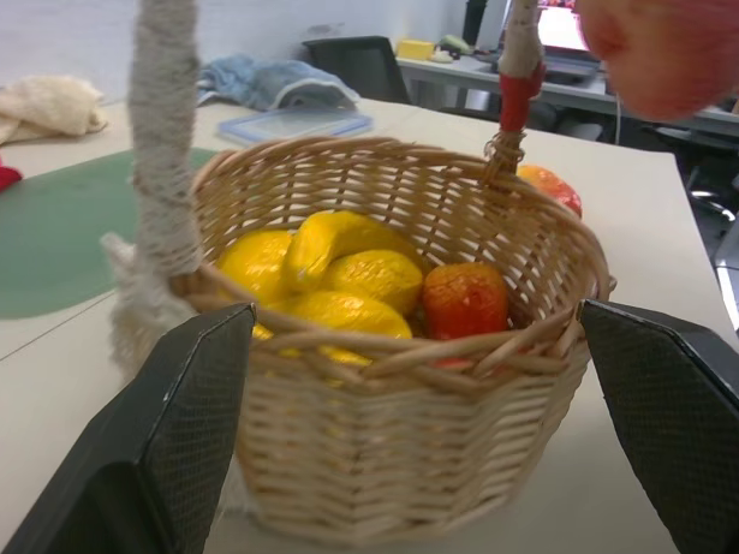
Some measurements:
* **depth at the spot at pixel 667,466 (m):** 0.073
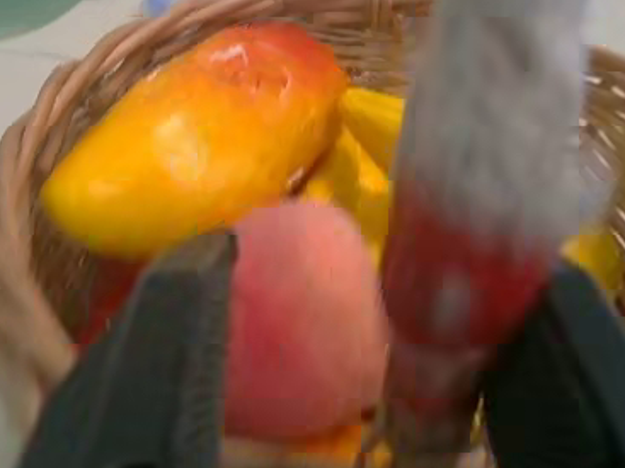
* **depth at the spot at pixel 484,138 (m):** 0.062
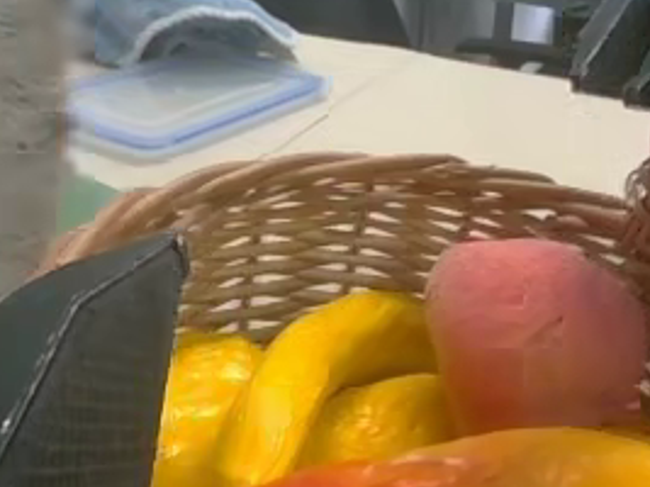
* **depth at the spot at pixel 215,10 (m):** 0.797
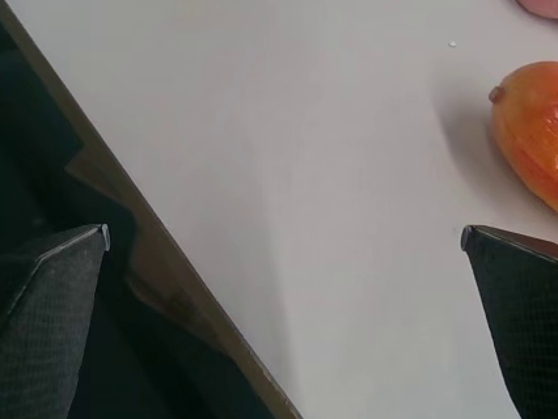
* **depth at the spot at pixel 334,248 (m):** 0.195
